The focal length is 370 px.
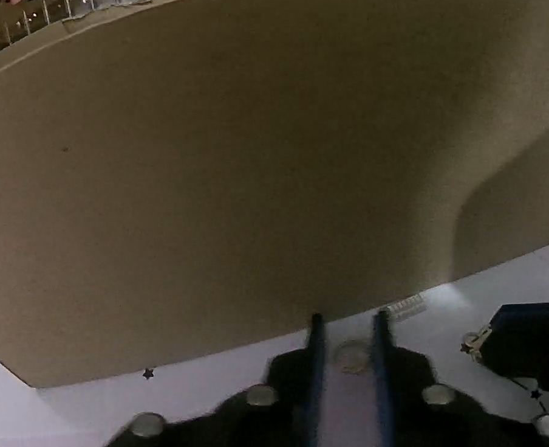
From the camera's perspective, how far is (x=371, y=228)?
104 mm

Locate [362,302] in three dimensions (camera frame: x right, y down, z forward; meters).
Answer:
(0.031, 0.029, 0.130)

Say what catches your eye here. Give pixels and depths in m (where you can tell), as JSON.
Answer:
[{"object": "cardboard box", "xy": [257, 163], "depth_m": 0.082}, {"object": "ring", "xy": [351, 357]}, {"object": "bench", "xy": [62, 419], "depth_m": 0.118}]

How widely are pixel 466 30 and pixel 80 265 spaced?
111 millimetres

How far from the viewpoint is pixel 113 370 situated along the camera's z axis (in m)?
0.128

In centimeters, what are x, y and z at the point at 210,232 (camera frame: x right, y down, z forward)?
(-1.6, 0.2, 9.3)

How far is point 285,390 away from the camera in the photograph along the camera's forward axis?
3.18 inches

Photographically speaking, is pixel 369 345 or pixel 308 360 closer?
pixel 308 360

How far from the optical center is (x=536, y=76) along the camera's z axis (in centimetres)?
7.6

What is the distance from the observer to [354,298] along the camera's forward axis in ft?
0.415

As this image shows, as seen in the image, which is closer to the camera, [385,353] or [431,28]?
[431,28]

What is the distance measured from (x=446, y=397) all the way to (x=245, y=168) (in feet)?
0.223

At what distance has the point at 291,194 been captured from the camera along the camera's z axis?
0.090 m

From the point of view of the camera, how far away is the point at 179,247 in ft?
0.310

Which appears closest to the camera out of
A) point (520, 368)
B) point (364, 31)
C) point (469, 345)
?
point (364, 31)

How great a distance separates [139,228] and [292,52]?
0.176 ft

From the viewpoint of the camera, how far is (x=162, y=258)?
0.313 feet

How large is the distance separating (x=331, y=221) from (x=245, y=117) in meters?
0.039
